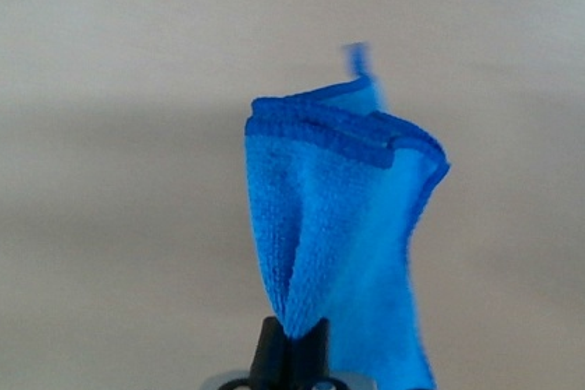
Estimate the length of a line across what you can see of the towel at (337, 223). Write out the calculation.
Real span ≈ 4.9 cm
Edge pixels: (252, 223), (415, 223)
Span in pixels = 415 - 252 = 163 px
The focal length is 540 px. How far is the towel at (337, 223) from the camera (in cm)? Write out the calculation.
Distance from the camera = focal length × real span / span in pixels = 540 × 4.9 / 163 = 16.2 cm
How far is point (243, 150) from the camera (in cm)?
44.3
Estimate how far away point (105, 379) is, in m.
0.51
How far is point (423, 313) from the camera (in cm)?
42.5
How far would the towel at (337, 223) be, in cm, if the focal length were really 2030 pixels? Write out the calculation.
Distance from the camera = focal length × real span / span in pixels = 2030 × 4.9 / 163 = 61.0 cm
